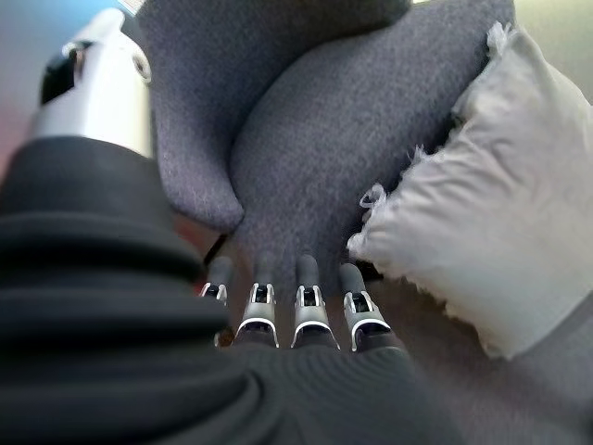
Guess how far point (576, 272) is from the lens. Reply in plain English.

Point (576, 272) has a depth from the camera of 384 mm.

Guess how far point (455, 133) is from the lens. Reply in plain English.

Point (455, 133) has a depth from the camera of 398 mm.

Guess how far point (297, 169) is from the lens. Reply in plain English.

Point (297, 169) has a depth from the camera of 503 mm.

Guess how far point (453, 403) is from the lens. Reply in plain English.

Point (453, 403) has a depth from the camera of 525 mm.

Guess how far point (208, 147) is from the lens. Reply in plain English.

Point (208, 147) has a depth from the camera of 628 mm.

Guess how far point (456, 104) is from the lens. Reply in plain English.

Point (456, 104) has a depth from the camera of 406 mm.

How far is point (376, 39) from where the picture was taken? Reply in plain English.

From the viewpoint of this photo, point (376, 39) is 507 mm away.

